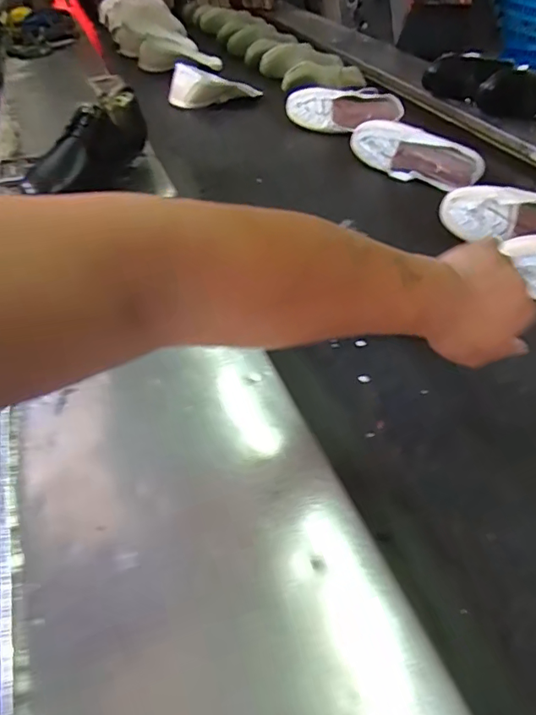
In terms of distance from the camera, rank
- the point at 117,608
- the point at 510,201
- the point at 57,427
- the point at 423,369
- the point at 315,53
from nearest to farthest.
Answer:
the point at 117,608
the point at 57,427
the point at 423,369
the point at 510,201
the point at 315,53

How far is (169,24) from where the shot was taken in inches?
60.98

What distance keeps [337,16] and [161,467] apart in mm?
2334

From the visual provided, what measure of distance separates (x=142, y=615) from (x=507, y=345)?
336mm

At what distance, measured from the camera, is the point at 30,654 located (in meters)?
0.273

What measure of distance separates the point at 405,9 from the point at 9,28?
132.4 centimetres

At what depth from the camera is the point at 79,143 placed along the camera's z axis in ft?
2.237

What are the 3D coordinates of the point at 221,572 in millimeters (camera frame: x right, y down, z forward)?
(-29, 132, 306)

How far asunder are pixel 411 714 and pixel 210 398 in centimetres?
24.7

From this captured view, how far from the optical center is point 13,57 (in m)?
1.302

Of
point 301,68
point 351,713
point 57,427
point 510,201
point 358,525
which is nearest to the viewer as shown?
point 351,713

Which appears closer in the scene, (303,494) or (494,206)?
(303,494)

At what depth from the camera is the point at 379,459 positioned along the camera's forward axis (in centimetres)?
42.5

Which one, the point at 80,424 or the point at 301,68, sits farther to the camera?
the point at 301,68

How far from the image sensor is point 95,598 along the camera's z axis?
0.297 metres

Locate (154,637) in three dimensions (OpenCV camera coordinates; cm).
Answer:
(-6.5, 16.0, 28.3)

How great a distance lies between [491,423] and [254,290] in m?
0.307

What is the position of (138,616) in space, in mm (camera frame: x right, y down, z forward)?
(-76, 151, 291)

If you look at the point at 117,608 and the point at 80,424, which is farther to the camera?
the point at 80,424

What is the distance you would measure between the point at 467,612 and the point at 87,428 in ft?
0.996

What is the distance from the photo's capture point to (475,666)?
309 millimetres

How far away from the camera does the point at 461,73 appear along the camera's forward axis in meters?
1.154

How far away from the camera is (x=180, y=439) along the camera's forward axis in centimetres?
38.2
